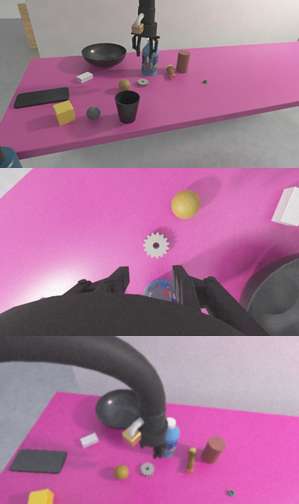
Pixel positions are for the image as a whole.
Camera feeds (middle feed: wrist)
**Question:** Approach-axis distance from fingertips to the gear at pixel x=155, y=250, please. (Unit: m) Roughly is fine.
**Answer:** About 0.10 m.

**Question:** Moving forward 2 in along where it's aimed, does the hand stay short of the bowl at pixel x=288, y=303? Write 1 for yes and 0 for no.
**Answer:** 1

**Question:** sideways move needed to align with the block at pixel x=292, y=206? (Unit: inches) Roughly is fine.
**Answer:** 8 in to the right, roughly.

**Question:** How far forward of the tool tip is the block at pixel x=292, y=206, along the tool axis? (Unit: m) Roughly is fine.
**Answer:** I'd say 0.10 m.

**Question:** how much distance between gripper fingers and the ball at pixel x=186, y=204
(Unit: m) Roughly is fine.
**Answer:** Around 0.11 m, I'd say.

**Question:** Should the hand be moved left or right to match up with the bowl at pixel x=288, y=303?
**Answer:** From what I can see, right.

